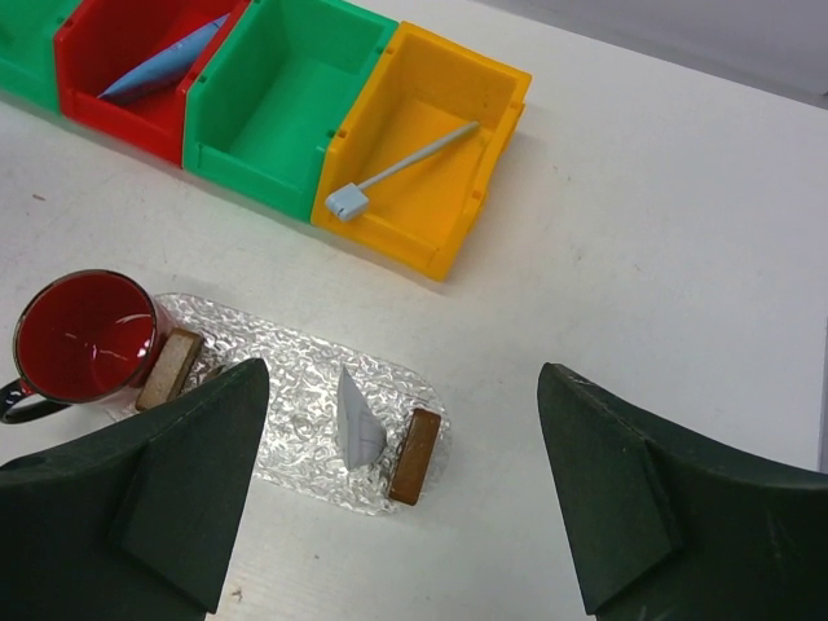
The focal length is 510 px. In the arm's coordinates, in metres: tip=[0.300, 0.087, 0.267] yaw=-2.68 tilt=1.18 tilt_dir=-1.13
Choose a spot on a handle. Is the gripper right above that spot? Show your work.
Handle: at (39, 410)
Spot straight below the gripper: (389, 434)
Error right in the picture ~ -0.235 m
Error up in the picture ~ 0.008 m
Picture right, in the arm's axes = (cos(yaw), sin(yaw)) = (cos(-2.68), sin(-2.68)) = (-0.895, -0.445)
Picture up, in the arm's axes = (-sin(yaw), cos(yaw)) = (0.445, -0.895)
Move = error right * picture right + error up * picture up = -0.235 * (-0.895, -0.445) + 0.008 * (0.445, -0.895) = (0.214, 0.097) m
Goal = tip + move = (0.300, 0.087) + (0.214, 0.097) = (0.514, 0.184) m
Length of the move = sqrt(0.214**2 + 0.097**2) = 0.235 m
Lined up (within 0.02 m)? 0.235 >= 0.02, so no
